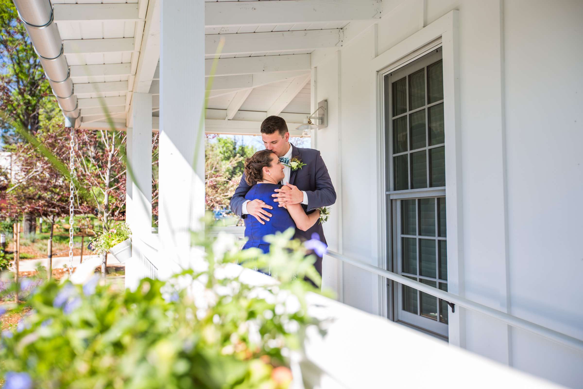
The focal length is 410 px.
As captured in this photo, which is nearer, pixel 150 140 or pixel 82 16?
pixel 82 16

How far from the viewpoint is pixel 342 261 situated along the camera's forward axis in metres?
4.04

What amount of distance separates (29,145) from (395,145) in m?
9.81

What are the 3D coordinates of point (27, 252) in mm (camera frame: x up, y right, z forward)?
(-1587, -7223, 11133)

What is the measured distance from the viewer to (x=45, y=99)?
13367mm

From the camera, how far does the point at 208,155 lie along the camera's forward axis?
13.9 meters

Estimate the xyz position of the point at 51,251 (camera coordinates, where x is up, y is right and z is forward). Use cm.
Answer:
(-110, -464, 784)

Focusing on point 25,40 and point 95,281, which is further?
point 25,40

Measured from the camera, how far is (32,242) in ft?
39.1

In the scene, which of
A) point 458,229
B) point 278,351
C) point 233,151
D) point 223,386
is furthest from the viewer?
point 233,151

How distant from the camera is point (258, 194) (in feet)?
9.02

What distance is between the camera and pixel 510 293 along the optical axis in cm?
221

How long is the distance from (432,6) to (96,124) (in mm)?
5942

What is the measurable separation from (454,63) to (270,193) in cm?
144

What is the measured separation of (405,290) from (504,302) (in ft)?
3.58

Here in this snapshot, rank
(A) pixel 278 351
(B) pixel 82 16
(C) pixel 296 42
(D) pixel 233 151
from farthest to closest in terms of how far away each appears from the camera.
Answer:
1. (D) pixel 233 151
2. (C) pixel 296 42
3. (B) pixel 82 16
4. (A) pixel 278 351

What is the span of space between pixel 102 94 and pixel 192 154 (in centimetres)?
433

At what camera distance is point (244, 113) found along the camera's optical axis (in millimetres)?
6805

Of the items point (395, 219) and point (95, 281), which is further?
point (395, 219)

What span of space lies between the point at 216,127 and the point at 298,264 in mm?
6358

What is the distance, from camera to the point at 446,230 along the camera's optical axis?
8.80 feet

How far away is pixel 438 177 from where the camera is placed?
2.81m

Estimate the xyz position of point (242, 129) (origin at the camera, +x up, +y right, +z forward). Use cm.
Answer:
(111, -84, 695)
